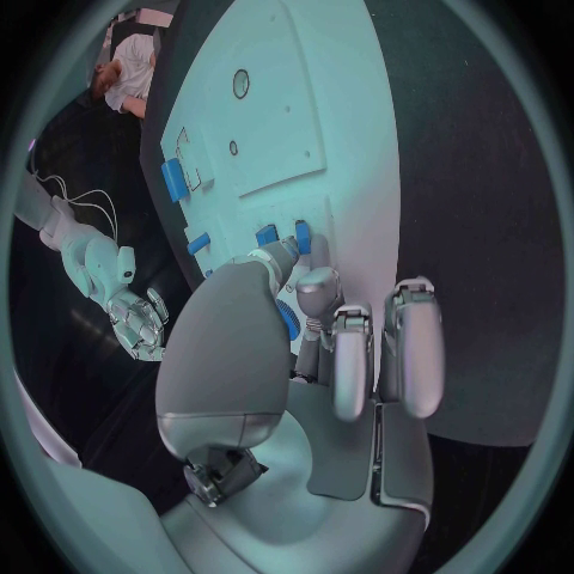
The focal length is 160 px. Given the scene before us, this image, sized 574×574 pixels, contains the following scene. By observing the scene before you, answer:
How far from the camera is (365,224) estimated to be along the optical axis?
113 mm

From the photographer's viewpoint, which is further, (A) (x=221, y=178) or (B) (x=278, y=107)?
(A) (x=221, y=178)

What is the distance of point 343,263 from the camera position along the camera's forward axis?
0.462 feet

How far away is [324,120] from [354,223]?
65 mm

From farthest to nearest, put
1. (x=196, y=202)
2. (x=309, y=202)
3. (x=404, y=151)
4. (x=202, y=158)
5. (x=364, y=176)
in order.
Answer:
(x=196, y=202)
(x=202, y=158)
(x=309, y=202)
(x=364, y=176)
(x=404, y=151)

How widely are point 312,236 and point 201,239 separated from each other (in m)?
0.194

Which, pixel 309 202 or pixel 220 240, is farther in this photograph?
pixel 220 240

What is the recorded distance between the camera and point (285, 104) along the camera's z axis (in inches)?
3.67

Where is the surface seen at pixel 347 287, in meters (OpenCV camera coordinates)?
(0.055, 0.000, 0.151)

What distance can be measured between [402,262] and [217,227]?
0.789 feet

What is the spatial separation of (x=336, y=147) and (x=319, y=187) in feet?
0.094

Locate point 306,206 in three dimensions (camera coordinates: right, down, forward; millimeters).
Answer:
(14, -54, 129)

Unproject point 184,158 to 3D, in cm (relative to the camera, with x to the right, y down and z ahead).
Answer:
(-15.1, -14.9, 17.8)

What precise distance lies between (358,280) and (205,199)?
0.764ft

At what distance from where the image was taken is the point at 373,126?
2.96 inches

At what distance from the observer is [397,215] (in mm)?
96

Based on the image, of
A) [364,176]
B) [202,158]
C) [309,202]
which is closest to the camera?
[364,176]

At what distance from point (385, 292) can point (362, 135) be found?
101 millimetres

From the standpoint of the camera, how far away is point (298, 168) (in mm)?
116

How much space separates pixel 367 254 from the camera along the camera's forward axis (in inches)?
4.87

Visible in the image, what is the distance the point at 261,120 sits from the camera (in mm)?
109

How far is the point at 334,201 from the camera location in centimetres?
11.8

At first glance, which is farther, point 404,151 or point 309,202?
point 309,202
